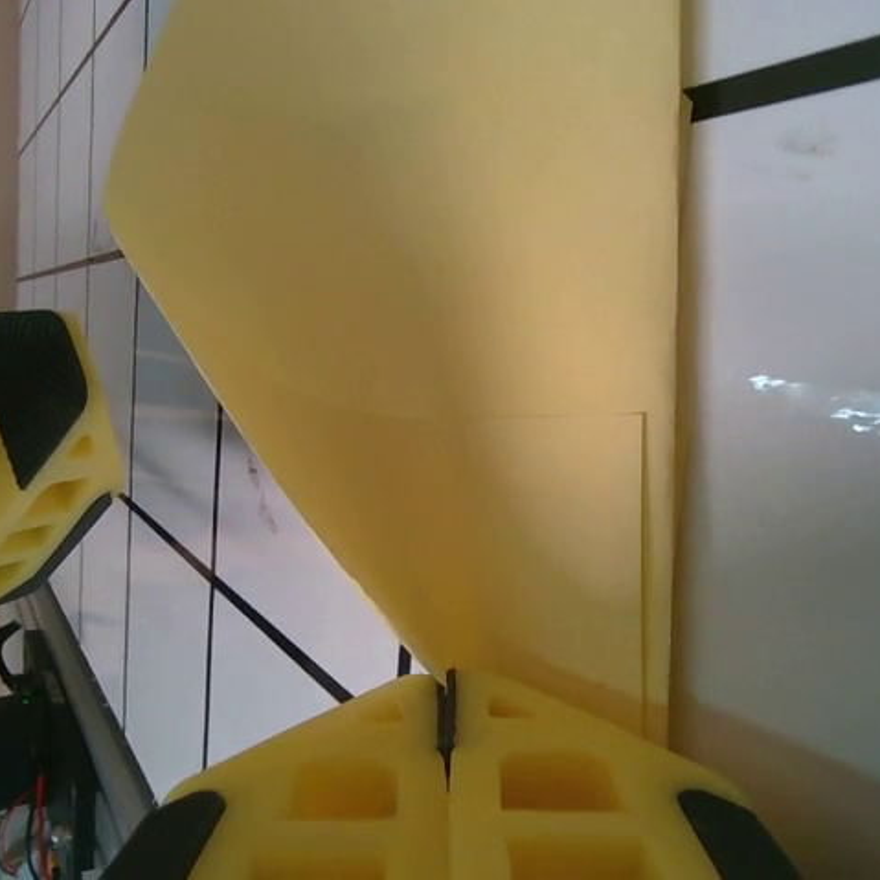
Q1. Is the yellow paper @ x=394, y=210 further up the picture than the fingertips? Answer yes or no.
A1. Yes.

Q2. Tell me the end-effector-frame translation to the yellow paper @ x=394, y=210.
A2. Left: 0.4 in, then up: 2.1 in, then forward: 2.5 in.

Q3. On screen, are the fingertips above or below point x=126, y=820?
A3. Above.

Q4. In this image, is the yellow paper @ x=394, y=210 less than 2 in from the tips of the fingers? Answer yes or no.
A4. No.

